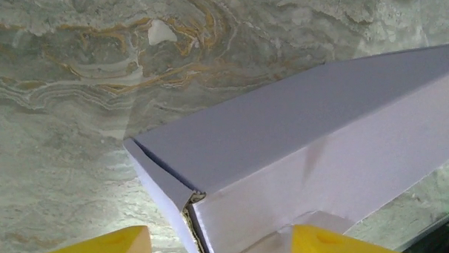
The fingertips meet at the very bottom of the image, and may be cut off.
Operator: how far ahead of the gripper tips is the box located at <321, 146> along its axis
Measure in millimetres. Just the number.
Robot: 20
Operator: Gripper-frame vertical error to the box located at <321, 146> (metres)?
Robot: up by 0.024
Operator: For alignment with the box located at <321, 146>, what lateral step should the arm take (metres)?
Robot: right by 0.035
